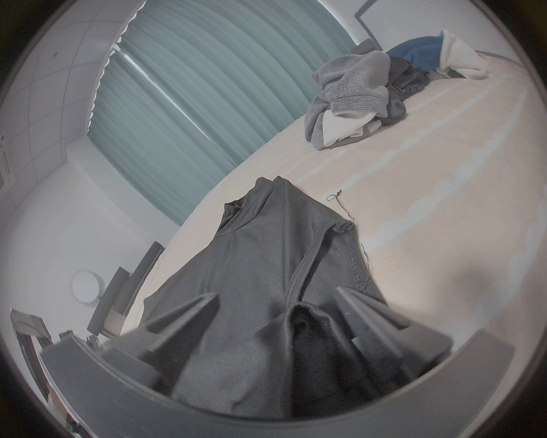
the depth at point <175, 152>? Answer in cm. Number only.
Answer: 148.2
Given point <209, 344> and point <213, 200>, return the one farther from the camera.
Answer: point <213, 200>
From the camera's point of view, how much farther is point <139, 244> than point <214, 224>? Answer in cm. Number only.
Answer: 134.5
